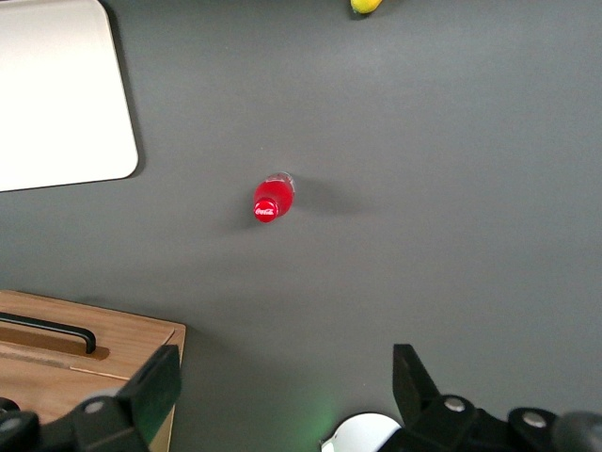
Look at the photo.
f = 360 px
Which way, up or down in the wrist camera picture, should the jaws move so they point straight at the bottle at <275, 193>?
Answer: up
L/R offset to the bottle at <275, 193> from the tips (centimeters)?
Answer: left by 2.9 centimeters
How far ahead of the fingertips, in the direction they point, is the bottle at <275, 193> (centimeters)?
Answer: 30.2 centimeters
